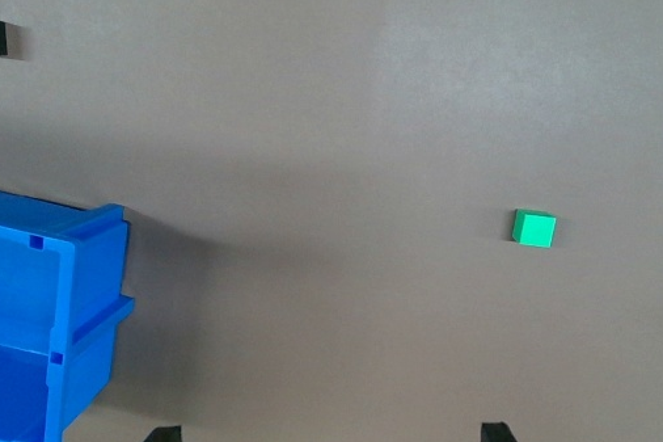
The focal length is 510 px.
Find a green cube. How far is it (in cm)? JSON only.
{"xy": [533, 226], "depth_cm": 57.0}
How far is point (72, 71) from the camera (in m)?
0.573
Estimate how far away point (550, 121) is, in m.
0.564
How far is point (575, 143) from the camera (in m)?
0.569
